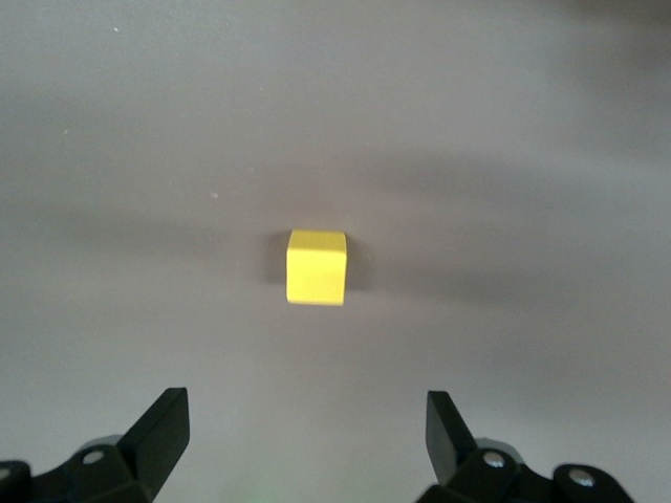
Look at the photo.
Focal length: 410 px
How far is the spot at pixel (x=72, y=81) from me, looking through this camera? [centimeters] ~32.8cm
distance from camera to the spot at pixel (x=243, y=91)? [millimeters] ~332mm
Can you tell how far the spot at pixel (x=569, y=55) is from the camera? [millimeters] ~325mm
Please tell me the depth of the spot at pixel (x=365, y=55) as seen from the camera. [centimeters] ~32.2cm
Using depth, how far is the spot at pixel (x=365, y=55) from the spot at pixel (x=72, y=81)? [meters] ~0.239m
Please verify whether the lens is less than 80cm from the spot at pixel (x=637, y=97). yes
